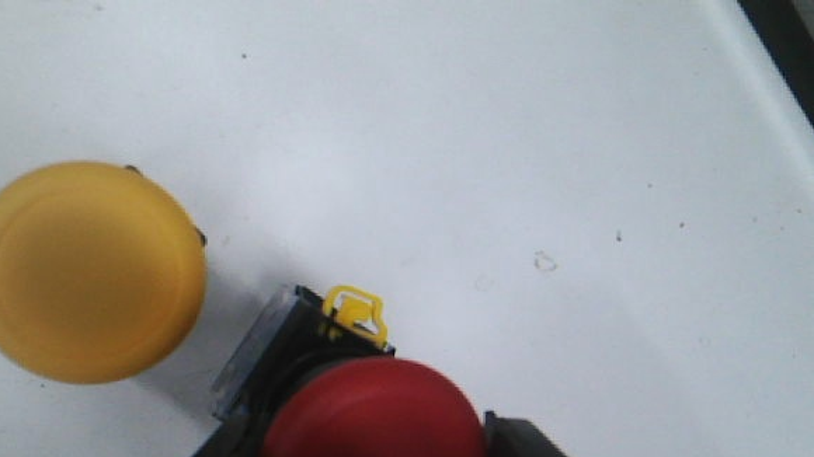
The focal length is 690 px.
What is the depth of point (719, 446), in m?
0.26
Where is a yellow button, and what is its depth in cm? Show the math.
Pixel: (84, 258)
Edge pixels: (84, 161), (84, 382)
Span in pixels = 382 − 161 = 221 px
Real span ≈ 3.8 cm
Depth = focal length × real span ÷ span in pixels = 690 × 3.8 ÷ 221 = 11.9 cm
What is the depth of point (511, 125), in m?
0.23
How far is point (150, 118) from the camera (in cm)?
19.1
